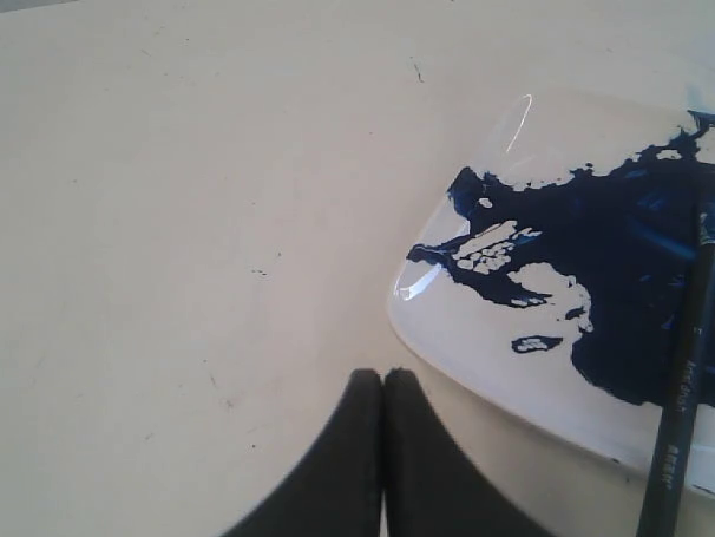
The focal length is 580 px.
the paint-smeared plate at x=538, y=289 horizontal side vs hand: Right
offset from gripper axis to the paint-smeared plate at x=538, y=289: 8.0 centimeters to the right / 4.6 centimeters down
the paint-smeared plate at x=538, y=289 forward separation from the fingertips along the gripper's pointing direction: 16.6 centimeters
